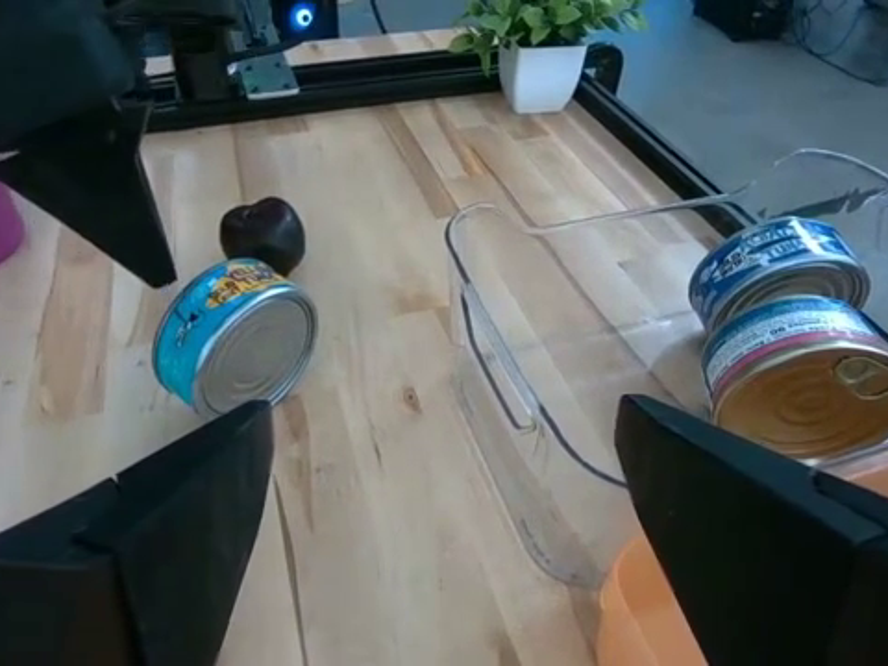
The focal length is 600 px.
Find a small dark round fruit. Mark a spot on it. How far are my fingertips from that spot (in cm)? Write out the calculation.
Where the fingertips would meet: at (460, 431), depth: about 10.9 cm
Small dark round fruit: at (263, 234), depth: about 38.5 cm
Forward = object depth - fingertip depth = 38.5 - 10.9 = 27.6 cm
Right of the fingertips: about -9.9 cm
Down from the fingertips: about -7.9 cm
Straight-line distance = sqrt(forward^2 + right^2 + down^2) = sqrt(27.6^2 + (-9.9)^2 + (-7.9)^2) = 30.4 cm
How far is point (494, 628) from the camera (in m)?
0.261
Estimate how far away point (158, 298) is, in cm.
40.6
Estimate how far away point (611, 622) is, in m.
0.220
